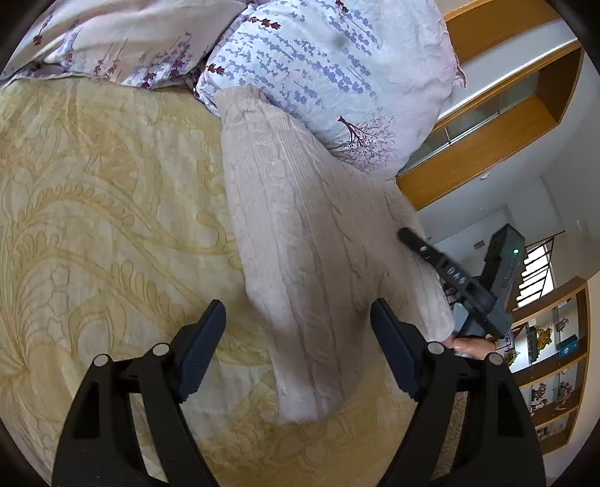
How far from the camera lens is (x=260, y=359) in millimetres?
122

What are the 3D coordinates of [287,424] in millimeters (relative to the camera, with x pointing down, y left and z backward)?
(115, 7, -115)

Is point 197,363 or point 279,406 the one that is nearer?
point 197,363

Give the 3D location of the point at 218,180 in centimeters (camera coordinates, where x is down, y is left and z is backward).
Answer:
(-4.8, 5.9, -15.9)

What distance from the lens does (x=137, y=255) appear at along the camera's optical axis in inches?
3.92

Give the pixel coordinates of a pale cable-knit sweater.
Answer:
(307, 240)

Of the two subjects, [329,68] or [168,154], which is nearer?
[168,154]

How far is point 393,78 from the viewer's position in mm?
217

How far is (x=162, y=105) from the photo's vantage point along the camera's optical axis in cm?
14.4

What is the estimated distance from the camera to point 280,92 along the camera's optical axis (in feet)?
0.617

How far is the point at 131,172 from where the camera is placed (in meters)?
0.111

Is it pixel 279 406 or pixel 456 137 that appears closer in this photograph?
pixel 279 406

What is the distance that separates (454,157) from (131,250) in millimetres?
1831

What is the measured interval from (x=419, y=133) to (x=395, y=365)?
0.377 metres

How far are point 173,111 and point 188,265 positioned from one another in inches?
5.40

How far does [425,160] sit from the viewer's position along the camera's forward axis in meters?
1.469

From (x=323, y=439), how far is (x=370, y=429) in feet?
0.204

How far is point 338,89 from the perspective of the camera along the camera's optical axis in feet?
0.686
